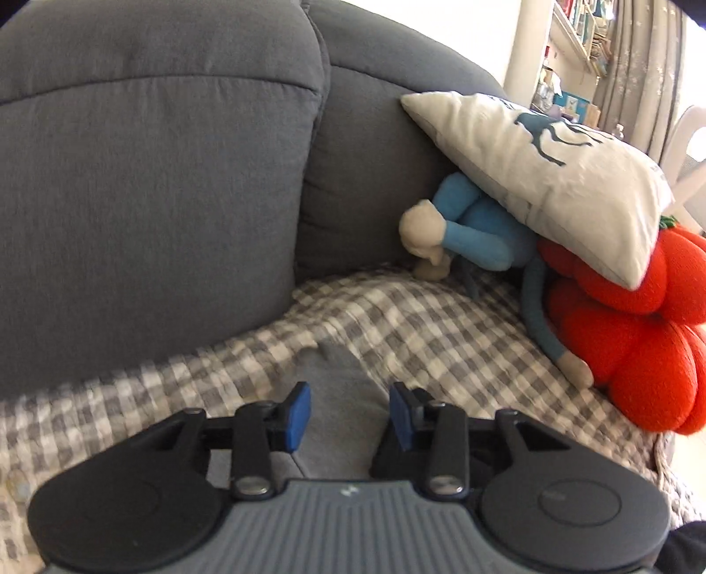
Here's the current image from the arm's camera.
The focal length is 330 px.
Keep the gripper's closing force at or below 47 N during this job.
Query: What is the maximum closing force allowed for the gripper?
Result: 47 N
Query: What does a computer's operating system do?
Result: It manages the computer's hardware and lets other programs run on it.
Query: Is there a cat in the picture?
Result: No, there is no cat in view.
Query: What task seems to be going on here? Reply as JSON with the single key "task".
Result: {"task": "picking up cloth items from a sofa"}
Query: Give me the range from the camera to the grey-and-white checked blanket at (419, 318). Answer in centimeters. Reply in plain English.
Result: Estimated at 34.4 cm.
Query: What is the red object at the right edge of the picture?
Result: It is a plush, tomato-like cushion.
